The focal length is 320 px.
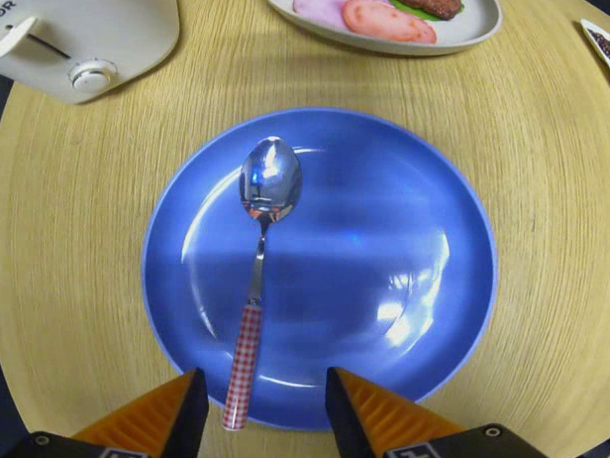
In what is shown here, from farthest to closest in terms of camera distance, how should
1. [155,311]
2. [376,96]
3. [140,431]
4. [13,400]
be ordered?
1. [13,400]
2. [376,96]
3. [155,311]
4. [140,431]

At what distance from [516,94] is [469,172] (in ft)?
0.32

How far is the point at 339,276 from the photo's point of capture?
19.3 centimetres

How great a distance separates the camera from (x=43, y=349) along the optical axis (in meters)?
0.22

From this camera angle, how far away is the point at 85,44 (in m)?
0.14

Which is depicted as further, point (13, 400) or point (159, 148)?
point (13, 400)

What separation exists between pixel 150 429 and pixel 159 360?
14.8cm

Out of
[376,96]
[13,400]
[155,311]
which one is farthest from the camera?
[13,400]

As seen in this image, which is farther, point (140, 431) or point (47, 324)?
point (47, 324)

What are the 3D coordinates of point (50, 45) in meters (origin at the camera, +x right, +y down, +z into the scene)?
(-0.155, -0.141, 0.125)

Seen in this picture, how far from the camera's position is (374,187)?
19.1 centimetres

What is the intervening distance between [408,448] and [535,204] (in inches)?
8.03

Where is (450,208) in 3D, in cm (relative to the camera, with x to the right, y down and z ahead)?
(8.6, -1.4, 17.8)

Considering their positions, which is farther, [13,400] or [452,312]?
[13,400]

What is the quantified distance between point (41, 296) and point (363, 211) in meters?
0.29

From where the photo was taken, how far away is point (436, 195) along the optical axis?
18.1 centimetres

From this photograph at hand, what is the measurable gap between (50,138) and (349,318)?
31.5cm

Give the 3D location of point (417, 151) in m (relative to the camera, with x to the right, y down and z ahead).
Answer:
(0.064, -0.050, 0.171)

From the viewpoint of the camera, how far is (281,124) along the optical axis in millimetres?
182

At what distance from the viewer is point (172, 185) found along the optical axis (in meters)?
0.18

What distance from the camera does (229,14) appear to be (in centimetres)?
21.6

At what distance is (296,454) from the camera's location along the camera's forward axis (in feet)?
0.64

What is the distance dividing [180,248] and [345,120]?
0.13 metres
